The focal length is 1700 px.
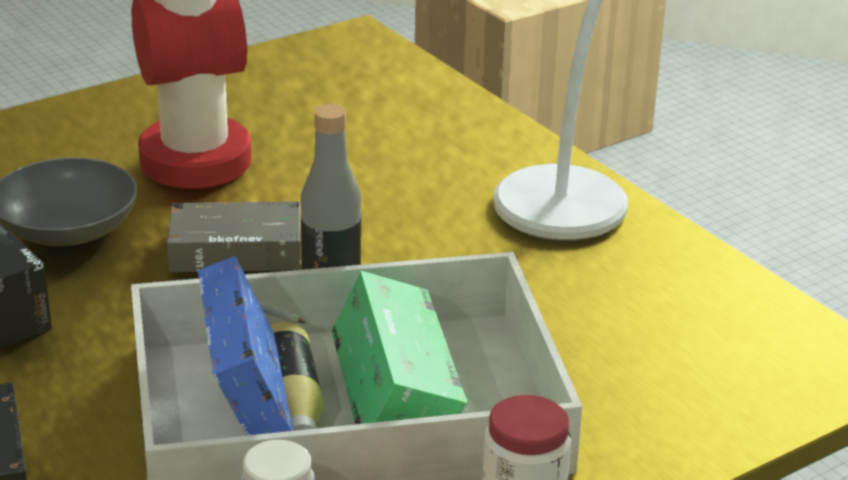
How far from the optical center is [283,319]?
1625 mm

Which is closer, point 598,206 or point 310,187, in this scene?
point 310,187

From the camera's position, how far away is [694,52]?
4.14m

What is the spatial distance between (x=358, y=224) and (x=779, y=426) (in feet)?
1.47

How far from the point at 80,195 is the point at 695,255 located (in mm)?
690

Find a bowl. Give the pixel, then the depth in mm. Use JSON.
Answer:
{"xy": [66, 200], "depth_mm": 1913}

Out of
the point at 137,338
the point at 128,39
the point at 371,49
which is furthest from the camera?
the point at 128,39

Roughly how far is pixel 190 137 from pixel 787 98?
2285mm

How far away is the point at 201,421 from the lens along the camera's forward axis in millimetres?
1581

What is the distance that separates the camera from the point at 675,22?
417.2 centimetres

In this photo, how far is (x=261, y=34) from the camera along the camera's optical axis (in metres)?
4.17

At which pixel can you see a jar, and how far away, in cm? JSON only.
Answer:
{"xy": [527, 440], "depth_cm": 135.4}

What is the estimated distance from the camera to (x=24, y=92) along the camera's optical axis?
12.725 feet

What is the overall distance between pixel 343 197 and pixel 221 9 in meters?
0.35

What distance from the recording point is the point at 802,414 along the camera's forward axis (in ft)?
5.29

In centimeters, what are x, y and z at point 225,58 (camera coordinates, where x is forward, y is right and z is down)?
(189.9, -22.2, -20.3)

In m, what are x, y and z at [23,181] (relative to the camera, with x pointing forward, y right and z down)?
(1.901, -0.448, -0.065)

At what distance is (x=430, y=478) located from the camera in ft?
4.93

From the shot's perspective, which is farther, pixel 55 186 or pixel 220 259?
pixel 55 186
